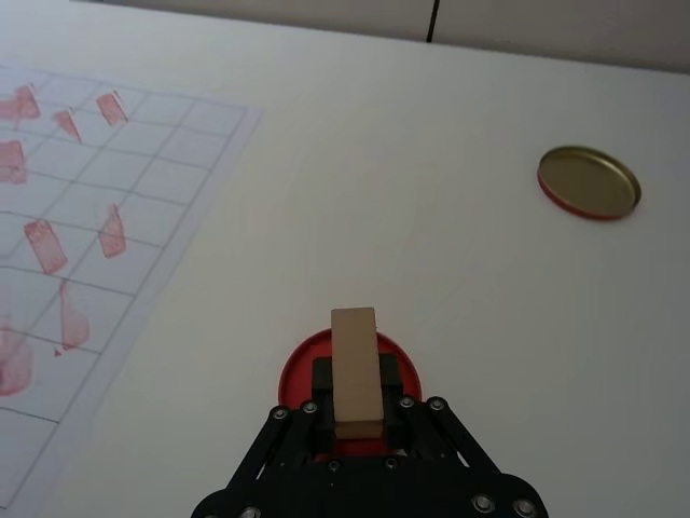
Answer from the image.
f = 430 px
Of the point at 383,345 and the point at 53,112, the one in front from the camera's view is the point at 383,345.
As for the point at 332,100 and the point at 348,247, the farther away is the point at 332,100.
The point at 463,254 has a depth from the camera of 251mm.
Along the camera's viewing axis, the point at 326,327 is 221mm out.
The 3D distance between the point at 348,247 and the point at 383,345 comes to 66mm.
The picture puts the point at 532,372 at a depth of 212mm.
